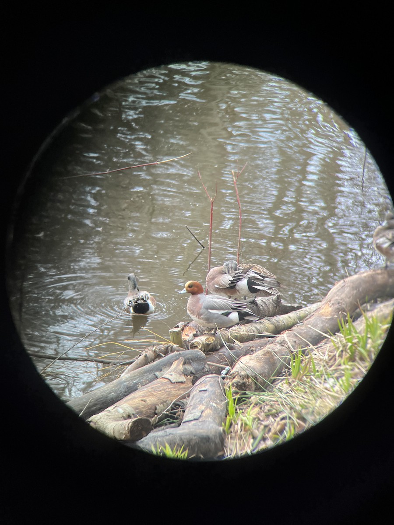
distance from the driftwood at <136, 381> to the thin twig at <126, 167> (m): 1.25
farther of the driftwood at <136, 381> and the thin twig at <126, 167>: thin twig
